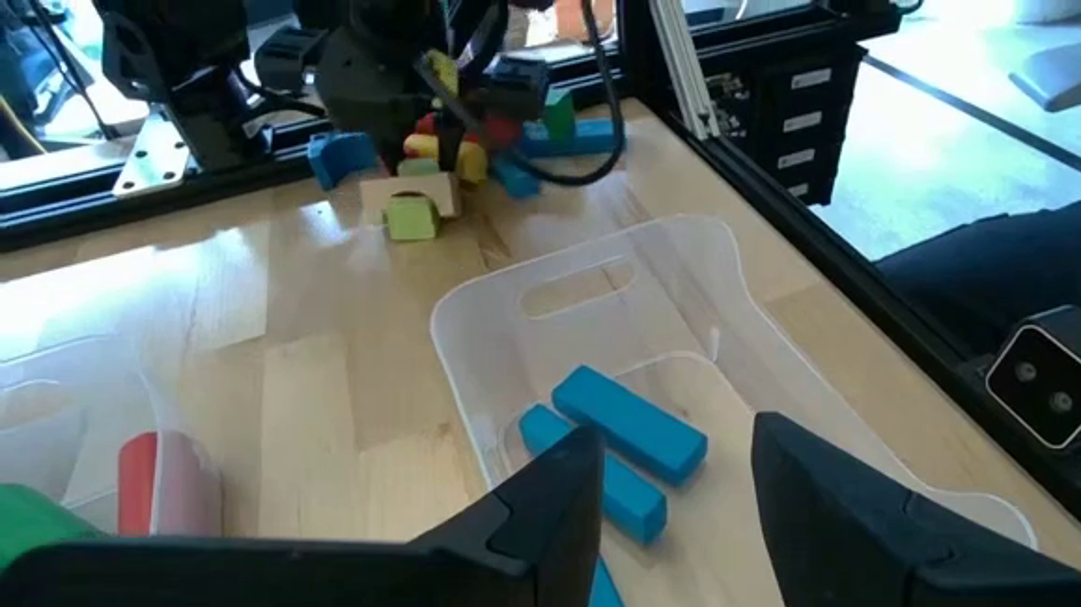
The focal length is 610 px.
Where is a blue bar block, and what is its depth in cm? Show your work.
Pixel: (590, 141)
Edges: (519, 142), (612, 135)
Size in the image = √((612 − 519)² + (142 − 135)²) = 93 px
True size ≈ 7.4 cm
Distance = focal length × true size / size in the image = 610 × 7.4 / 93 = 48.5 cm
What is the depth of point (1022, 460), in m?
0.268
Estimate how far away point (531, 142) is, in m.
0.477
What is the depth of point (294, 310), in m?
0.384
